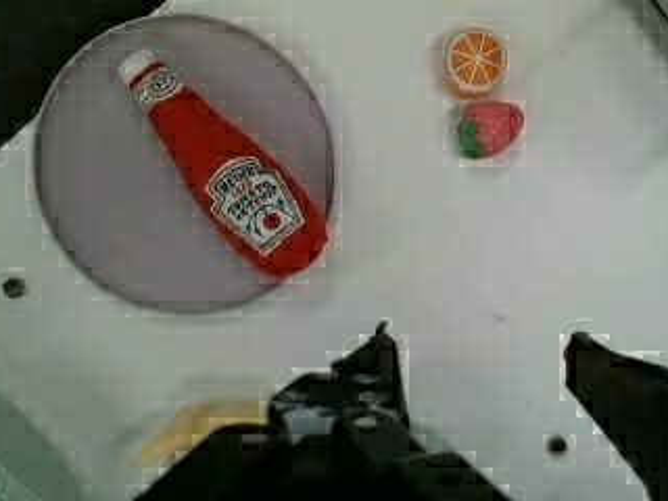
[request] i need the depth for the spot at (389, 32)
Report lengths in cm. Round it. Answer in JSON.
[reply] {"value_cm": 55}
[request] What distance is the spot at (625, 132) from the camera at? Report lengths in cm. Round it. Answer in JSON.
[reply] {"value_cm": 55}
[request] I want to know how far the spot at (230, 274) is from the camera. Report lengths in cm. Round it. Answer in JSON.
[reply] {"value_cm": 55}
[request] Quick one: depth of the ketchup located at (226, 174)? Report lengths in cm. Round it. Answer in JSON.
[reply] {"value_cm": 48}
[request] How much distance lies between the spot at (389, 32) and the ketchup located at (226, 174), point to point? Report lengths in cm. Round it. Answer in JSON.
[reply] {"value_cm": 19}
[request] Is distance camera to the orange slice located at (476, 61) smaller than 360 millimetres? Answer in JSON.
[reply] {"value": false}
